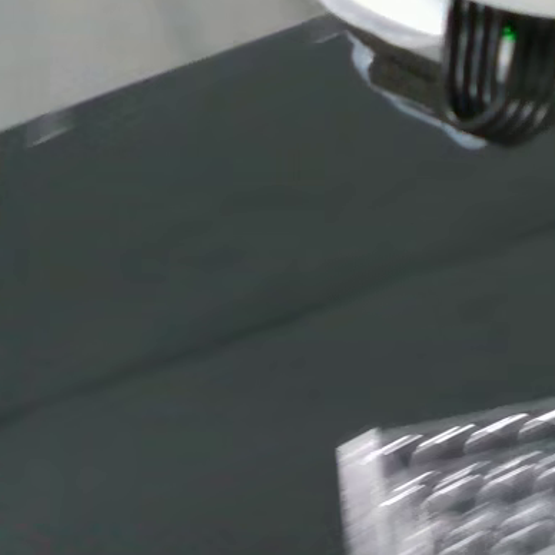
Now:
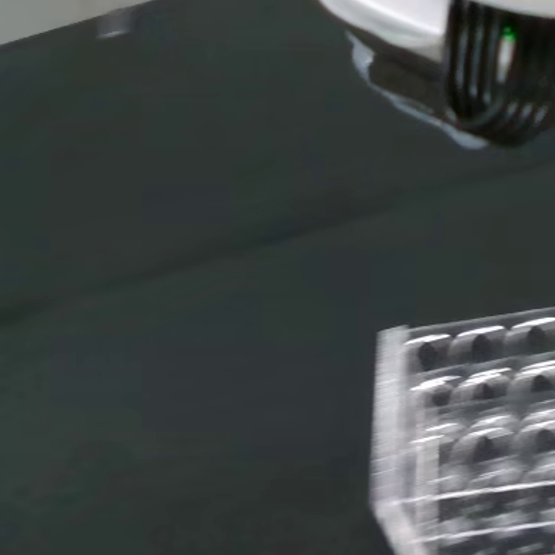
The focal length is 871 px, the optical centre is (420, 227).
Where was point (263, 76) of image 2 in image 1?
[209, 171]
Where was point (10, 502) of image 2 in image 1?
out of view
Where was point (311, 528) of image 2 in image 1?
out of view
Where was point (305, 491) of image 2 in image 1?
out of view
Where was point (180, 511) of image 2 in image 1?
out of view
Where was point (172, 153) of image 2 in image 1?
[118, 257]
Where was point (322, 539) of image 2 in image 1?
out of view
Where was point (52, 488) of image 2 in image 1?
out of view
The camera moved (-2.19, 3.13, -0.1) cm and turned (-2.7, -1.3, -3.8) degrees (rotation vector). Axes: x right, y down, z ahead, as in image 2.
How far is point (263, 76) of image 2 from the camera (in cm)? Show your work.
Match in image 1: (209, 171)
Lens distortion: small
Corrected for the turn = (209, 171) rotated by (2.7, 1.3, 3.8) degrees = (234, 117)
Shift in y = 117 - 76 = 41 px
Pixels from centre = 117 - 227 = -110 px
Depth = (focal length · move down - pixels from centre · move ahead) / shift = (871 · 3.13 - (-110) · (-0.1)) / 41 = (2726.23 - 11) / 41 = 2715.23 / 41 = 66.2 cm
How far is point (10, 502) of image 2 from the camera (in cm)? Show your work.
Match in image 1: out of view, so can't triangulate
Depth ≈ 46.0 cm
